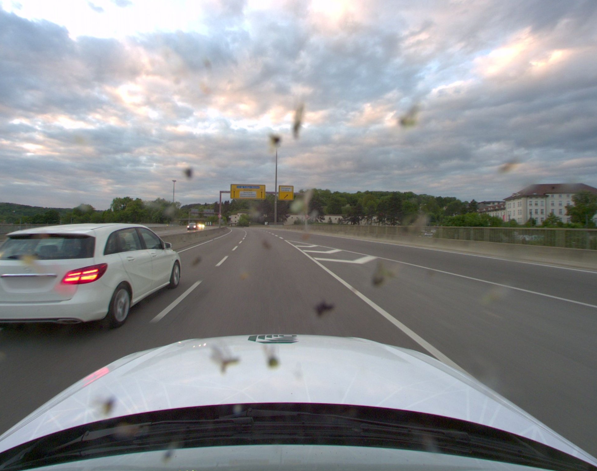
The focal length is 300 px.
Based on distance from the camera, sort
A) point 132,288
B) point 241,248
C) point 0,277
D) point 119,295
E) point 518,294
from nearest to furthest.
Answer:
point 0,277 < point 119,295 < point 132,288 < point 518,294 < point 241,248

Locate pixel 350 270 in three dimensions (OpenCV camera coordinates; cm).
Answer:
(158, 107, 959)

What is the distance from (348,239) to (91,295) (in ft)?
77.3

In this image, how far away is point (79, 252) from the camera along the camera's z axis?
11.2 feet

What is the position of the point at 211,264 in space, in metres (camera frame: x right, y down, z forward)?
(-3.30, 1.07, 10.96)

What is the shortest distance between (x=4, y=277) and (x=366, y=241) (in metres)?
22.2

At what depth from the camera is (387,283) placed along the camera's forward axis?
772 centimetres

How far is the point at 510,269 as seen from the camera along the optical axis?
10166 mm

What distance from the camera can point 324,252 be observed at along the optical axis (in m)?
14.9

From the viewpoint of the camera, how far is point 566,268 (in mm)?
10280

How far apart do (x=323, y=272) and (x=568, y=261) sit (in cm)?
852

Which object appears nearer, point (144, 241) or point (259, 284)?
point (144, 241)

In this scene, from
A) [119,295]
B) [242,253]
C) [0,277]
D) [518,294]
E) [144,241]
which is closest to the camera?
[0,277]

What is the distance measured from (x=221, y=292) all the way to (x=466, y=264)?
872 centimetres

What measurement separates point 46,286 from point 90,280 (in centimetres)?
60

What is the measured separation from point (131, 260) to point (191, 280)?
11.0ft

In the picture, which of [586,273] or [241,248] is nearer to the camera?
[586,273]

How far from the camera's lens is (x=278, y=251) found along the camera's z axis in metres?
15.7

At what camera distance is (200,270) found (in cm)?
955

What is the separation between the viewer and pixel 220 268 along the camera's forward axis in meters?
10.0

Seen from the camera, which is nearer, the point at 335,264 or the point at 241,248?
the point at 335,264

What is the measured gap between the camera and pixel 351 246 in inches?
735

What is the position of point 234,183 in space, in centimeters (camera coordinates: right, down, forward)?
(-1074, -840, 4785)
